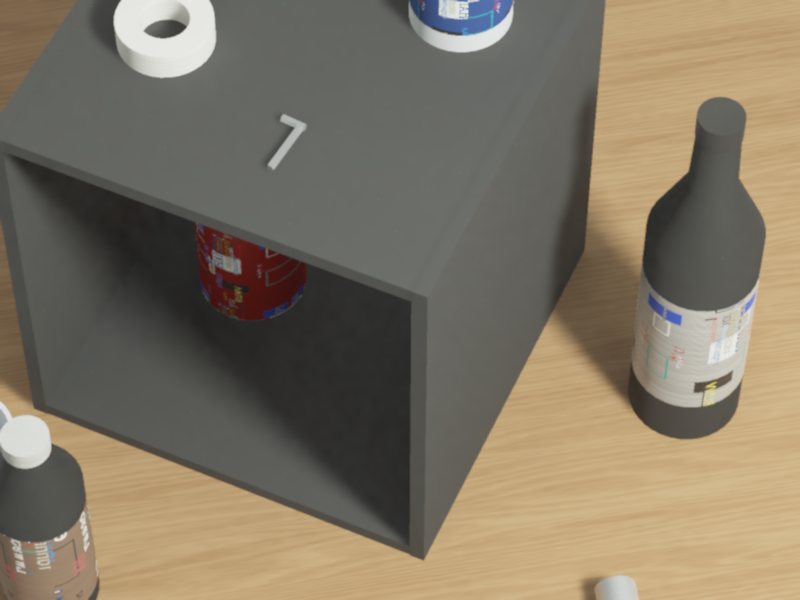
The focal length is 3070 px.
Q: What depth would a depth sensor at the camera report for the bottle located at (43, 518) in m?
A: Roughly 1.88 m
Q: Find the distance between the hex key located at (288, 141) and the camera. Report lengths in m.
A: Roughly 1.84 m
Q: What's the distance to the surface at (407, 245) from the camera position in m?
A: Roughly 1.80 m
Q: whats closer to the camera the surface at (643, 156) or the surface at (83, 493)
A: The surface at (83, 493)
